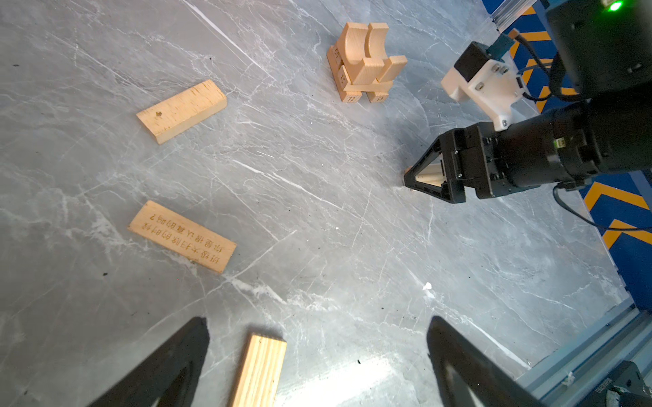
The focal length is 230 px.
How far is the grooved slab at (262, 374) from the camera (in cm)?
17.4
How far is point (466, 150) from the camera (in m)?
0.222
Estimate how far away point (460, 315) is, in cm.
27.2
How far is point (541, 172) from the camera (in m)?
0.194
